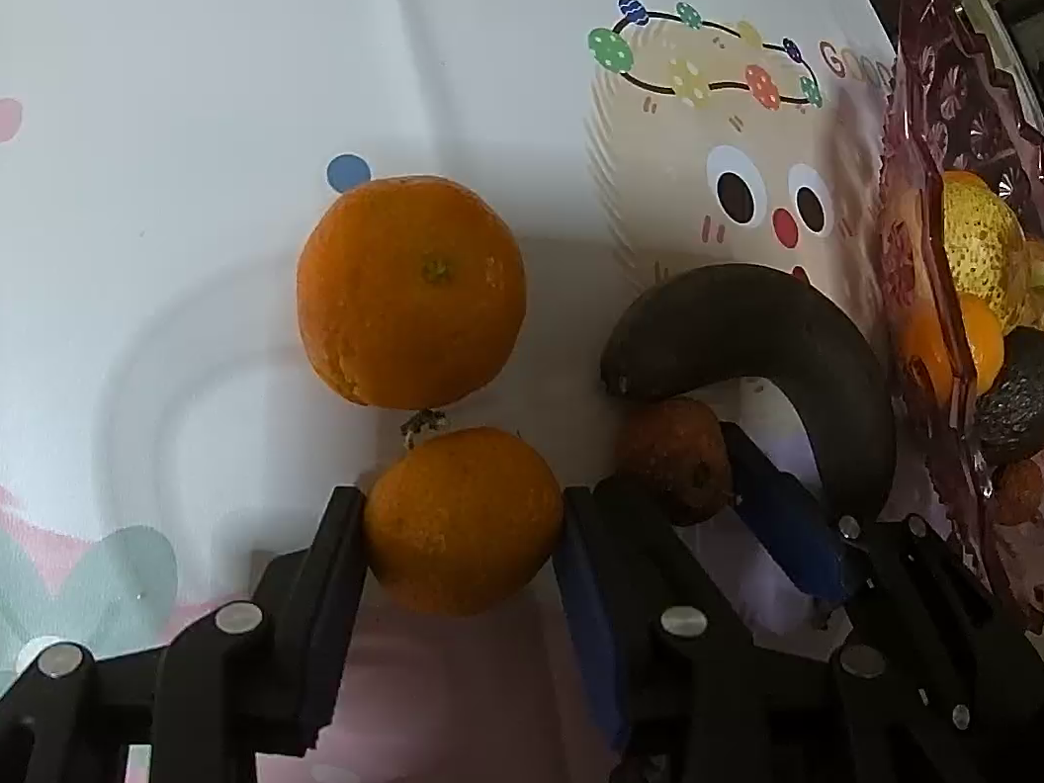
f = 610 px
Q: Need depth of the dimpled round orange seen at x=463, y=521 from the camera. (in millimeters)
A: The camera is separated from the dimpled round orange seen at x=463, y=521 by 98 millimeters.
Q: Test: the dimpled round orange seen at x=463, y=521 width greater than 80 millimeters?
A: Nope
